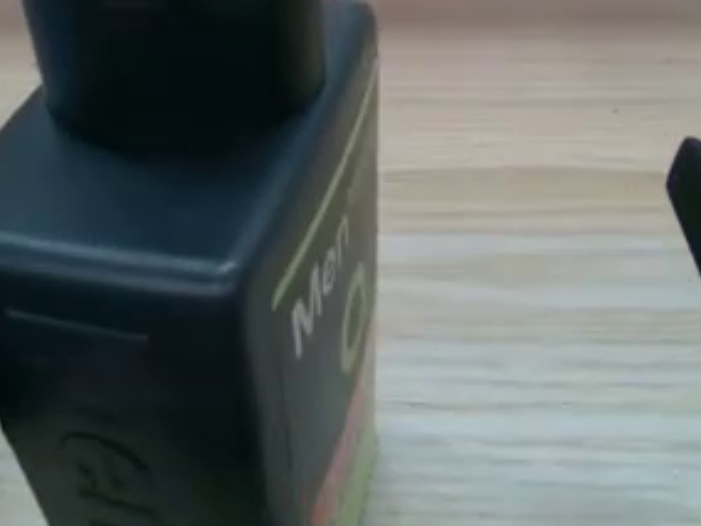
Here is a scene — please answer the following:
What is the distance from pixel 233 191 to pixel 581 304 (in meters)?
0.15

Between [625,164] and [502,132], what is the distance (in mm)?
38

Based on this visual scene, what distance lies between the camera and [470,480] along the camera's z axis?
0.17 metres

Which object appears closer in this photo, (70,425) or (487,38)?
(70,425)

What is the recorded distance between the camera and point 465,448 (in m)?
0.17

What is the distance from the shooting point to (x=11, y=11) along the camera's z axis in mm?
334

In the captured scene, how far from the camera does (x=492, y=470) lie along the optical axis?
6.72 inches

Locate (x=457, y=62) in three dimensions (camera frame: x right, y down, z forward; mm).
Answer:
(38, -71, 285)

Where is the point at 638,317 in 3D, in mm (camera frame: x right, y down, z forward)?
(69, 13, 199)

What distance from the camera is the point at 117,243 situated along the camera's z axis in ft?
0.22

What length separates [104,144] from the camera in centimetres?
7.7

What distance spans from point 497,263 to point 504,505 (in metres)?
0.07

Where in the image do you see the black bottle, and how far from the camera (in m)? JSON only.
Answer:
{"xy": [183, 275], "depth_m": 0.065}

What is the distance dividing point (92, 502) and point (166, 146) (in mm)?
42

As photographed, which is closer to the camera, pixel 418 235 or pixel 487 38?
pixel 418 235

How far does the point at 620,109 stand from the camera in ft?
0.86

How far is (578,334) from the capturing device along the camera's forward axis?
196 millimetres

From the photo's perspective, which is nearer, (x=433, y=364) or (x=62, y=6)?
(x=62, y=6)
